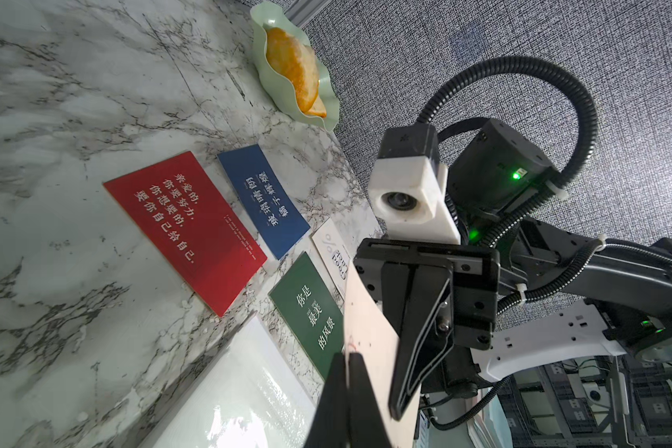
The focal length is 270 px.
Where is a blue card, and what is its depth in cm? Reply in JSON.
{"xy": [278, 221], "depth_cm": 36.7}
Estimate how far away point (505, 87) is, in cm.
58.2
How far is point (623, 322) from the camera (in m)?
0.34
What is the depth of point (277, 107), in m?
0.46
